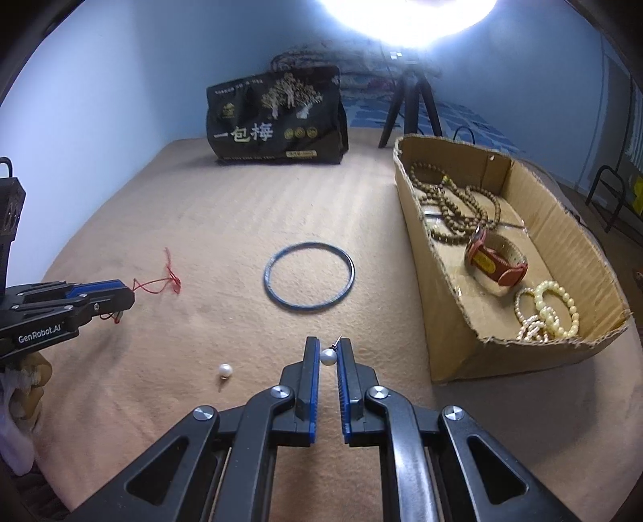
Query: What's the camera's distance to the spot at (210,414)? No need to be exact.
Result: approximately 6 cm
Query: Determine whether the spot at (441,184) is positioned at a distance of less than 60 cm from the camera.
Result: yes
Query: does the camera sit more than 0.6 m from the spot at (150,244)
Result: no
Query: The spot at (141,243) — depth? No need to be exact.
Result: approximately 25 cm
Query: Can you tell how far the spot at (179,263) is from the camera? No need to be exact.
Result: approximately 22 cm
